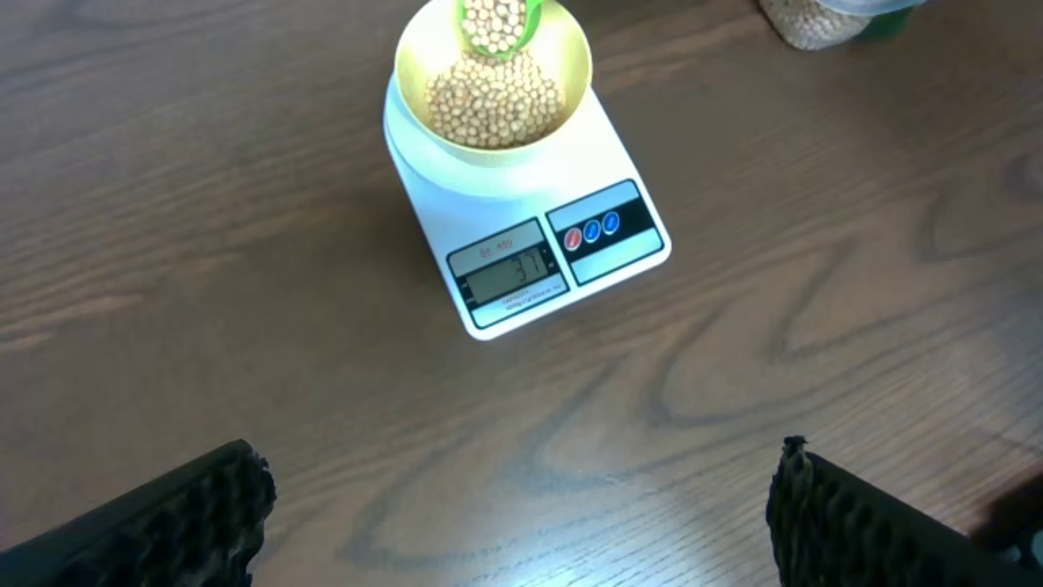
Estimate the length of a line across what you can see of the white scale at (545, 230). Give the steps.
Actual size ≈ 14.9 cm
Edge pixels: (419, 219), (615, 134)
Apparent size = √((615 - 419)² + (219 - 134)²) = 214 px
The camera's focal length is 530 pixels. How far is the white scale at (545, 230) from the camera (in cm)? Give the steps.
Depth = focal length · actual size / apparent size = 530 · 14.9 / 214 = 36.9 cm
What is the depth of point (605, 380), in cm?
35.4
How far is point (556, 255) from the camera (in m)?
0.356
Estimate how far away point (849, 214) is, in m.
0.388
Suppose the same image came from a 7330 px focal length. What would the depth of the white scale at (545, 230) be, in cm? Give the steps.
Depth = focal length · actual size / apparent size = 7330 · 14.9 / 214 = 510.4 cm
